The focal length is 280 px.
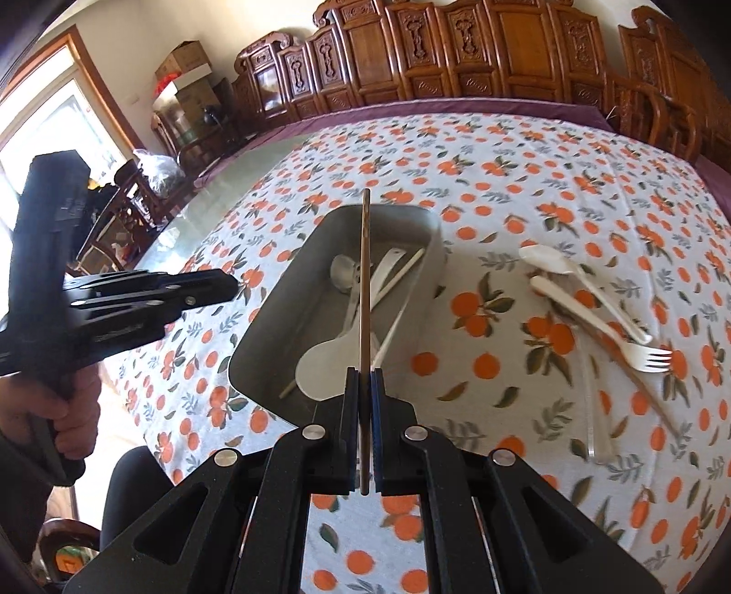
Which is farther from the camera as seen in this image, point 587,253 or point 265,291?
point 265,291

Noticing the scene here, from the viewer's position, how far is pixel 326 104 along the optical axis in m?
1.215

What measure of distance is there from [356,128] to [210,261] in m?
0.467

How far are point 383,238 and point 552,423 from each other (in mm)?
242

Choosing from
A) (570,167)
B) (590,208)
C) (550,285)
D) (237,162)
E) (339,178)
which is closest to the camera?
(550,285)

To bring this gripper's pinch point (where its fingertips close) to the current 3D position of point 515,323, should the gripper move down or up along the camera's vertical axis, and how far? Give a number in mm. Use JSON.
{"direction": "up", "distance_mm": 24}

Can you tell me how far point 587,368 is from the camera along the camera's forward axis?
163 mm

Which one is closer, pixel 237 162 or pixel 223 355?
pixel 223 355

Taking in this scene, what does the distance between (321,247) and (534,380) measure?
0.760 feet

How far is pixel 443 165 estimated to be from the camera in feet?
1.225

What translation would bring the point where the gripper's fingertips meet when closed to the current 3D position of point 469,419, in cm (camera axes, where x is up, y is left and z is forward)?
(-4.3, -7.4, 5.0)

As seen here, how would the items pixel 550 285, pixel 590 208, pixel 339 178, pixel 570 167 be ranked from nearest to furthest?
pixel 550 285 → pixel 590 208 → pixel 570 167 → pixel 339 178

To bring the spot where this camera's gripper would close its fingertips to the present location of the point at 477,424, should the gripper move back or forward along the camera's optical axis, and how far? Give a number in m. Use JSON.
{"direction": "forward", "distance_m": 0.046}

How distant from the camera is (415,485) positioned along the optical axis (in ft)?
0.212

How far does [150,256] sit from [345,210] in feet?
2.159

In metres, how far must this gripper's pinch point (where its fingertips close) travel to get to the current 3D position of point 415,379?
0.093

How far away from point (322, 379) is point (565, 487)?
19.9cm

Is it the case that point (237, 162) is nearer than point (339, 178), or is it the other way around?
point (339, 178)

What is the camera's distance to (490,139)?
39.0cm

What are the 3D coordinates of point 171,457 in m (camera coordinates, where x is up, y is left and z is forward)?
(-0.169, 0.218, 0.230)

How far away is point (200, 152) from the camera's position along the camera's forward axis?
1353mm

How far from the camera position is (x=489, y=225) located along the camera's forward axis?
10.88 inches

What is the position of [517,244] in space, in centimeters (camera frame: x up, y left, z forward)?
(6.6, -15.6, 25.2)

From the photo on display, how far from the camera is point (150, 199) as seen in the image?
1.206 metres

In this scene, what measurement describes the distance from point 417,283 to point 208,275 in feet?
0.474

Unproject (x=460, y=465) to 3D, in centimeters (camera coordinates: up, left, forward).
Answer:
(-4.1, -2.5, 6.2)

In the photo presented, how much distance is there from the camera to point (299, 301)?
0.888 ft
